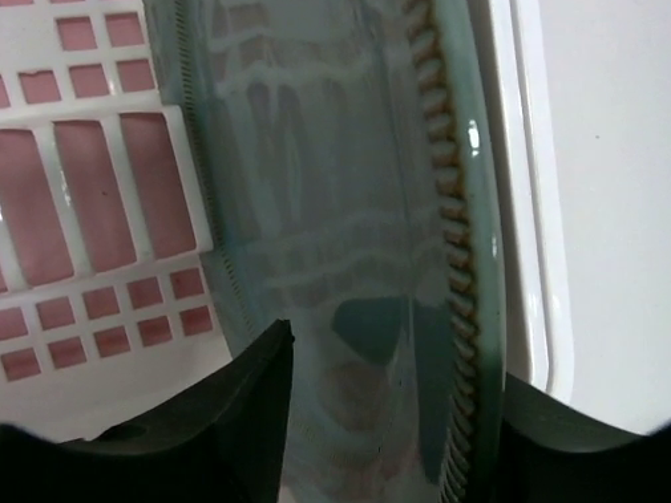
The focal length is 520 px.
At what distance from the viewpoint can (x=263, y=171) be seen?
0.17m

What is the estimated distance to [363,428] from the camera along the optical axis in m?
0.14

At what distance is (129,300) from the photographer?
0.26 meters

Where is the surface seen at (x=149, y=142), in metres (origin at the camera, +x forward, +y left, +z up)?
(0.221, 0.076, 0.045)

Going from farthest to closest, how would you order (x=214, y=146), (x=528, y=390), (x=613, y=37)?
(x=613, y=37)
(x=214, y=146)
(x=528, y=390)

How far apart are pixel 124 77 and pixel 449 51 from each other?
21.5 centimetres

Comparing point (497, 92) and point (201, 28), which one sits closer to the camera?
point (497, 92)

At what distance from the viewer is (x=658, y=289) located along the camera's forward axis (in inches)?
14.13

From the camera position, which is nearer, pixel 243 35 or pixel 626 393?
pixel 243 35

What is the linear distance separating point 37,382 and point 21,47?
15.1cm

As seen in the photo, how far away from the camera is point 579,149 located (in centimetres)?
32.6

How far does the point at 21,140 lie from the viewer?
0.20 meters

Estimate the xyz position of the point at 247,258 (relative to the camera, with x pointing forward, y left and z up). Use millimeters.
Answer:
(209, 34, -3)

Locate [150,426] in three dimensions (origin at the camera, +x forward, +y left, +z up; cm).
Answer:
(8.0, 2.8, -2.6)

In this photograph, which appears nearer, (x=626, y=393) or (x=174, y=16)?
(x=174, y=16)

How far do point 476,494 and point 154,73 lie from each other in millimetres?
226

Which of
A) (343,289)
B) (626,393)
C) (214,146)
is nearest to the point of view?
(343,289)

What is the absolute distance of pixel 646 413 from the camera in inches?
14.53

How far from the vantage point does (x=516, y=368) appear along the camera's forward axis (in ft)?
0.55

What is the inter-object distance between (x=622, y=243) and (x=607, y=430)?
318 millimetres

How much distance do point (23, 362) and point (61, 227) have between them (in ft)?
0.28

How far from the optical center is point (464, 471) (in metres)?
0.08

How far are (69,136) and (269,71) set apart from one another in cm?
10.3
